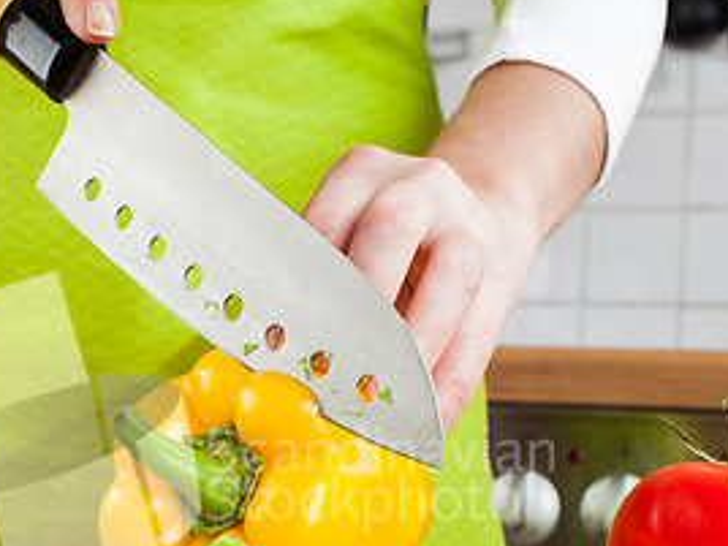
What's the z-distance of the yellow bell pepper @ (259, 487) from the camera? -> 0.623 meters.
